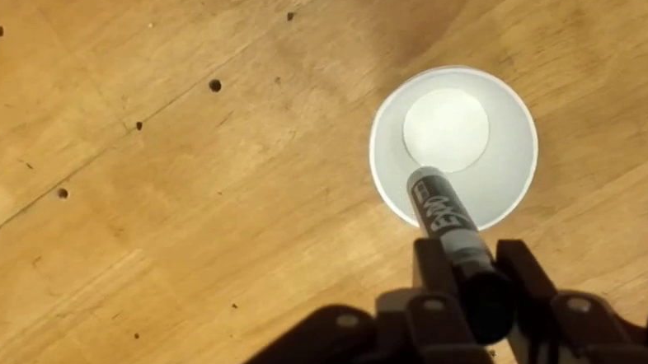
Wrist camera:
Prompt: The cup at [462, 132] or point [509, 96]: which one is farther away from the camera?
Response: cup at [462, 132]

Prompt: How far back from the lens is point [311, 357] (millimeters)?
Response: 108

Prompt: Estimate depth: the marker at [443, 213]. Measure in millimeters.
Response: 198

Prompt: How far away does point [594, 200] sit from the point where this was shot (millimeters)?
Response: 435

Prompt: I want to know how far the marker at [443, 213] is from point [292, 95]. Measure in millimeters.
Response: 277

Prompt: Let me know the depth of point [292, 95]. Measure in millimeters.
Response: 457

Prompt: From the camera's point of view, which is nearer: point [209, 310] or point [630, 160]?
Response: point [630, 160]

